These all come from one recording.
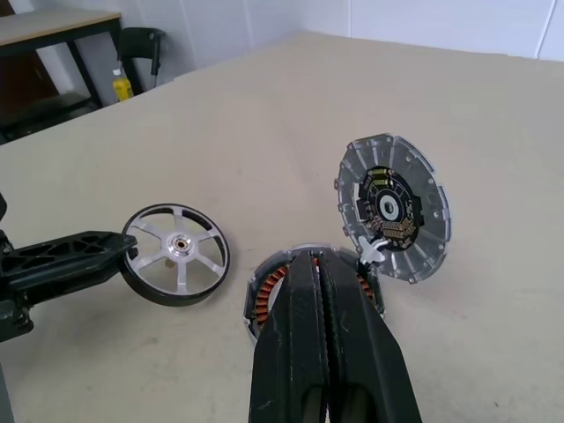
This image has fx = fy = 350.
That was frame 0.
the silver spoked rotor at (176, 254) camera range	263 mm
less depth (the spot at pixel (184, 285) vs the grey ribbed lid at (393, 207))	the grey ribbed lid at (393, 207)
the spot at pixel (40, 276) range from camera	201 mm
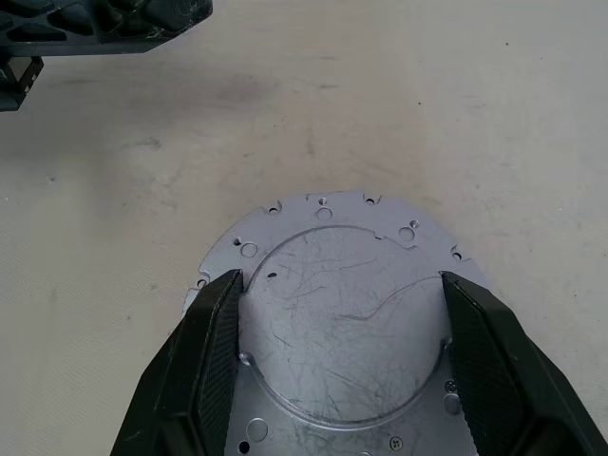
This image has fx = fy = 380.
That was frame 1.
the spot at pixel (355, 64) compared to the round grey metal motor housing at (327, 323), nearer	the round grey metal motor housing at (327, 323)
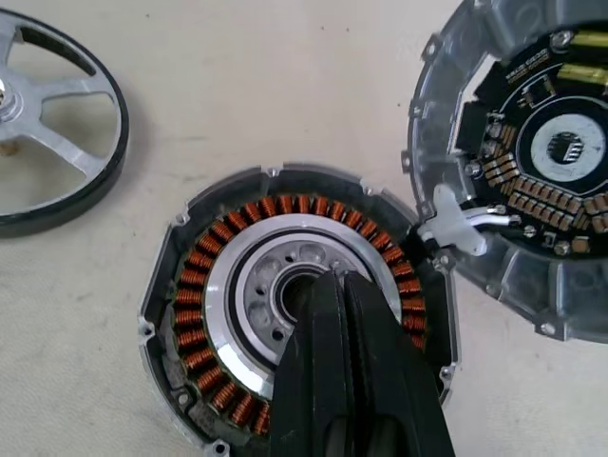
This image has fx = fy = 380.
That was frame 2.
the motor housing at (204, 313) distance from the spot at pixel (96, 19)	162 mm
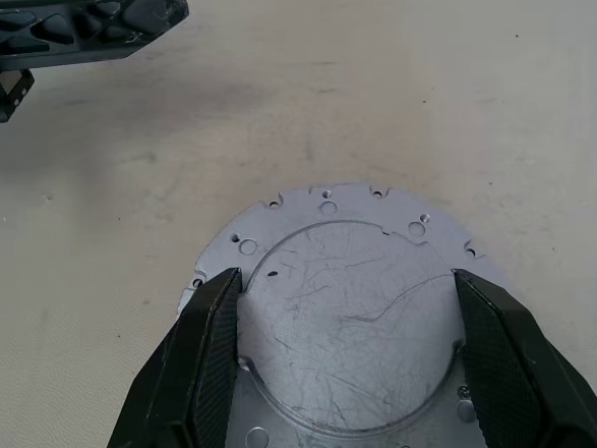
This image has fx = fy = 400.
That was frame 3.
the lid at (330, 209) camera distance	117 mm
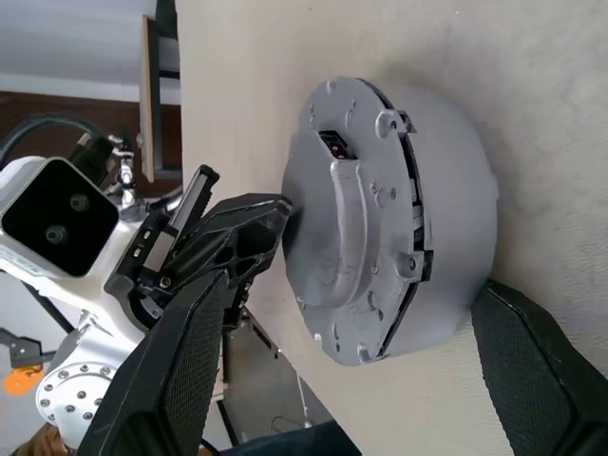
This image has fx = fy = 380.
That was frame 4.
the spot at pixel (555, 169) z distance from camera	86 mm
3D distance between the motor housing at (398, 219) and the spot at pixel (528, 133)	41 mm
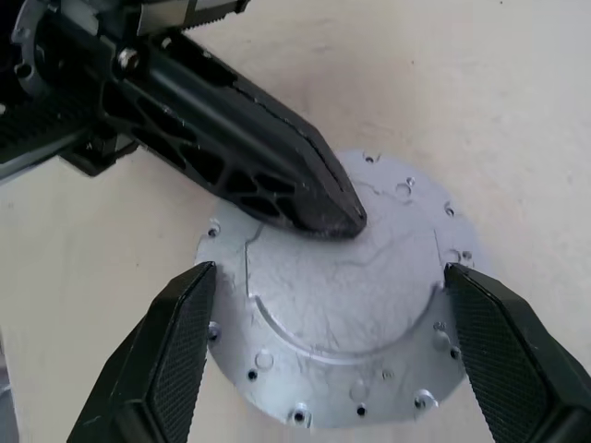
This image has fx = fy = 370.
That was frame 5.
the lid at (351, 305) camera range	101 mm
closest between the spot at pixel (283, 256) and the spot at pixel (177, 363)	the spot at pixel (177, 363)
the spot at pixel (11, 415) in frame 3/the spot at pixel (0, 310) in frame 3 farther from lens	the spot at pixel (0, 310) in frame 3
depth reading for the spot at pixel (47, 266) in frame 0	204 mm
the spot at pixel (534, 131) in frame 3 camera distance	168 mm
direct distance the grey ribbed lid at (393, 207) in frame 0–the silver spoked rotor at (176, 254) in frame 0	160 mm
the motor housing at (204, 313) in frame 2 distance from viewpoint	104 mm
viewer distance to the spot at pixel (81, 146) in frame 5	94 mm
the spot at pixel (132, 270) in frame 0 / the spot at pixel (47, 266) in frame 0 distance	49 mm
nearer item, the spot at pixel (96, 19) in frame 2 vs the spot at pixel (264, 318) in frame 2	the spot at pixel (264, 318) in frame 2
